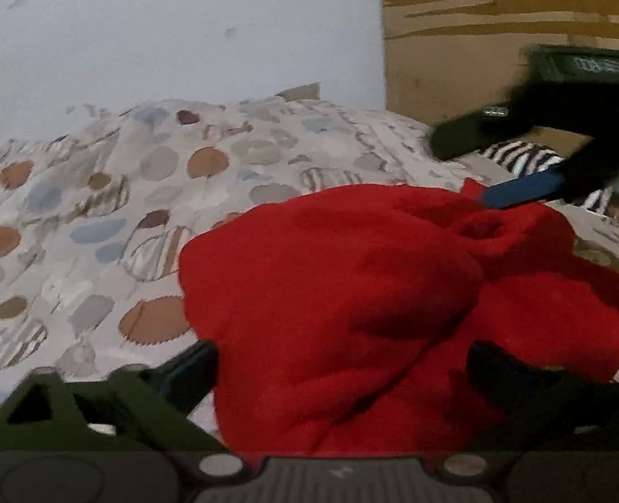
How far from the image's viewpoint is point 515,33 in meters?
0.896

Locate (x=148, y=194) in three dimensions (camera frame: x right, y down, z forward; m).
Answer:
(-0.211, -0.073, 0.512)

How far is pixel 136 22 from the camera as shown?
1.205 meters

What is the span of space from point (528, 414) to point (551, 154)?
2.432ft

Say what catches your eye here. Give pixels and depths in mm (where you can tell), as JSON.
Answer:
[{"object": "red garment", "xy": [395, 303]}, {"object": "bedspread", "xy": [58, 247], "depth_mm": 412}]

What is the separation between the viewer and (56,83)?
118.3 cm

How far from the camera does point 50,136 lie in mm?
1245

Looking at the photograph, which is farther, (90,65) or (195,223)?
(90,65)

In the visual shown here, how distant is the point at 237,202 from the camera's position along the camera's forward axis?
468 millimetres

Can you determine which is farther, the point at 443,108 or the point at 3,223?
the point at 443,108

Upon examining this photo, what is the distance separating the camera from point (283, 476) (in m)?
0.057

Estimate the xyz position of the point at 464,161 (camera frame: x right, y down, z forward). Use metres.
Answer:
(0.235, -0.138, 0.594)

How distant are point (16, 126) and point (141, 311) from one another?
1.363m

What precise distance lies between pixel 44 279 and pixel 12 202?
188 millimetres

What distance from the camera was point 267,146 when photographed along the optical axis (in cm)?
61.0

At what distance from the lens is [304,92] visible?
1274 mm

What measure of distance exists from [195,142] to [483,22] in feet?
3.017

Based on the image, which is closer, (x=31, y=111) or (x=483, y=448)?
(x=483, y=448)
